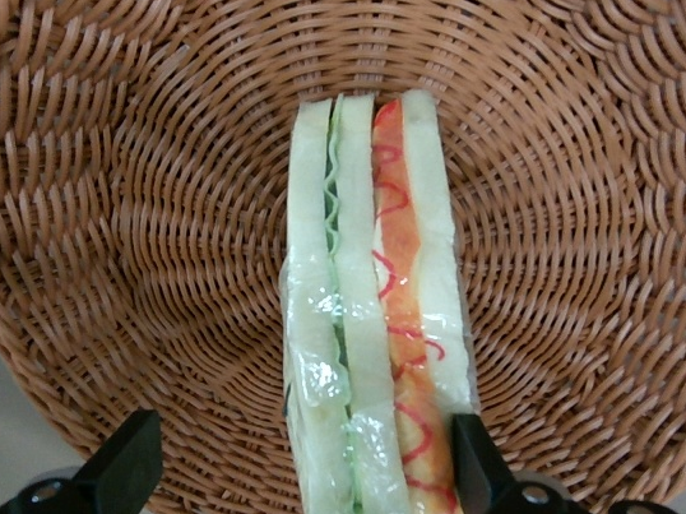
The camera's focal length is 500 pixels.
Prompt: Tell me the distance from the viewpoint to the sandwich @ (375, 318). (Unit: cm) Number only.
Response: 14

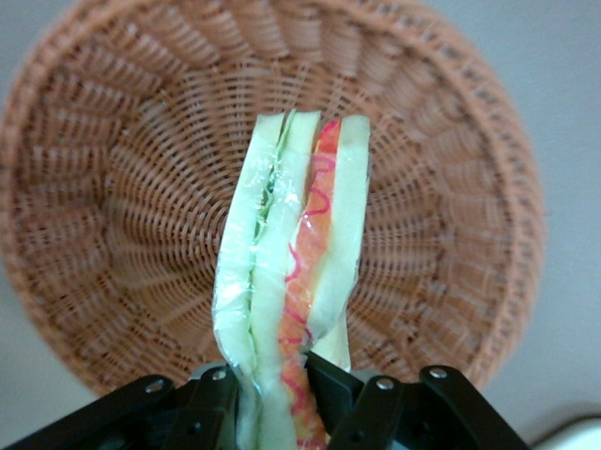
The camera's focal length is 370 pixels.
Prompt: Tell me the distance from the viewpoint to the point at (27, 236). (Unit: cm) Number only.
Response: 21

